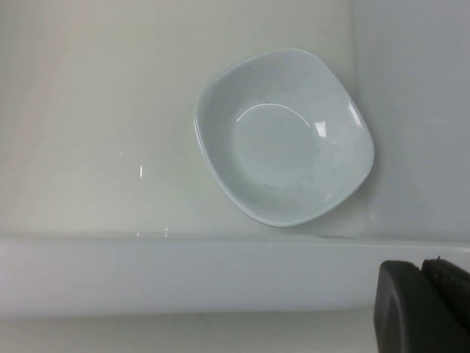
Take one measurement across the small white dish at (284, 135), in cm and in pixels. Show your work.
Real size ≈ 13.6 cm
Opposite edges: (241, 63), (324, 212)
Size in the image = √((324 - 241)² + (212 - 63)²) = 171 px
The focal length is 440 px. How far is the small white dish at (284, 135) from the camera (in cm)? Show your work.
Distance = focal length × real size / size in the image = 440 × 13.6 / 171 = 35.0 cm
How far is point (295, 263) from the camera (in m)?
0.185
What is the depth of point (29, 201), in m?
0.298
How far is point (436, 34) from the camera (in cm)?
29.0
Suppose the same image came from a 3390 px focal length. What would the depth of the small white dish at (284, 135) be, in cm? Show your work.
Distance = focal length × real size / size in the image = 3390 × 13.6 / 171 = 269.6 cm
